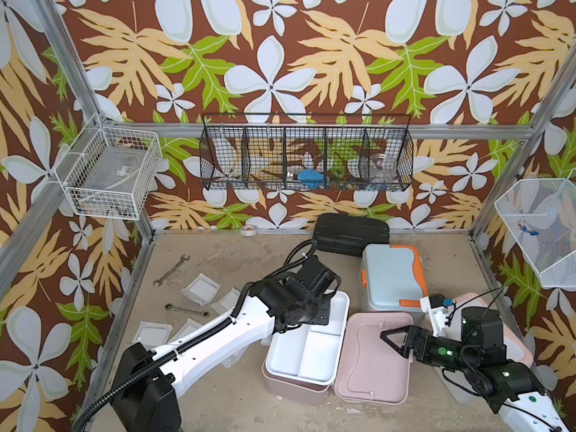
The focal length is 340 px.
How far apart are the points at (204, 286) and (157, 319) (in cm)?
16.9
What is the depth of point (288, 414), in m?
0.845
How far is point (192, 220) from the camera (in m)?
1.242
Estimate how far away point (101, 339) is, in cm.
98.6
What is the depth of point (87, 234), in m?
0.912
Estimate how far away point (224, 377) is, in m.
0.902
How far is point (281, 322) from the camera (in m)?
0.562
